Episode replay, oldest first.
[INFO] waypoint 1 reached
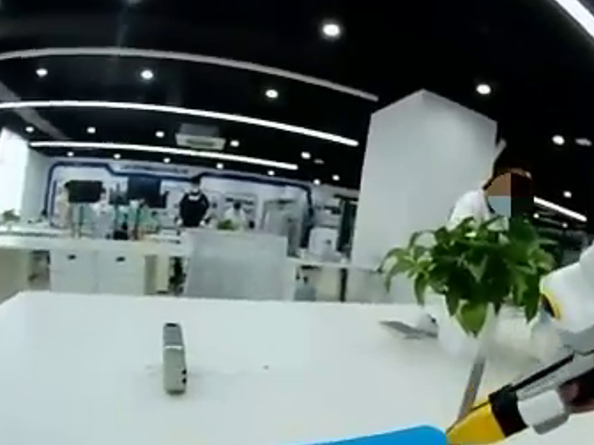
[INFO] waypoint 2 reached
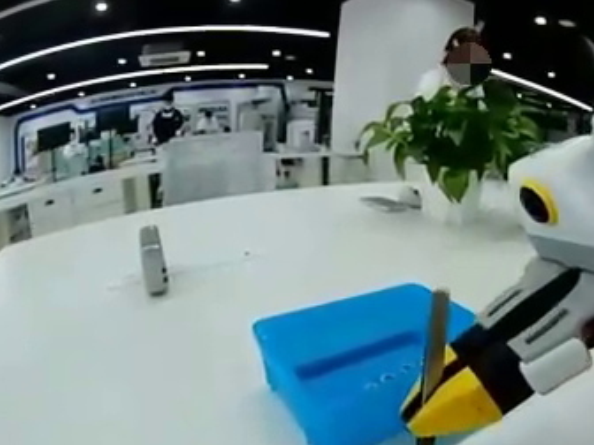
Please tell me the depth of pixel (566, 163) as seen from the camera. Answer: 0.14 m.
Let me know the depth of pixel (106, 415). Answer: 0.26 m.
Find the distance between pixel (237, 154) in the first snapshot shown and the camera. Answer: 5.44 m.
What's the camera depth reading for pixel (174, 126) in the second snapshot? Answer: 4.98 m.
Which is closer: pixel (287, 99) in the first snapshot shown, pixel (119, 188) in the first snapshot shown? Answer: Pixel (287, 99) in the first snapshot shown.
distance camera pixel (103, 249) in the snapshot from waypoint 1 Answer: 2.35 m.
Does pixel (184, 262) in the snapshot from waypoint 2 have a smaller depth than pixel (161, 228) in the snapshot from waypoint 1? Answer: Yes.
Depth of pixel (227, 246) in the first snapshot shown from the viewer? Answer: 1.73 m.
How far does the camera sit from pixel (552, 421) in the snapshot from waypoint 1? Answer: 0.19 m.
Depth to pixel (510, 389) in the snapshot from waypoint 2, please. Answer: 0.14 m.
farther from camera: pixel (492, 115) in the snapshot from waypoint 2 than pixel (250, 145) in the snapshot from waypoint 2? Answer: No.
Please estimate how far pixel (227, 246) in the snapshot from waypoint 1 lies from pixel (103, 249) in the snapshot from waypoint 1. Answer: 1.21 m.
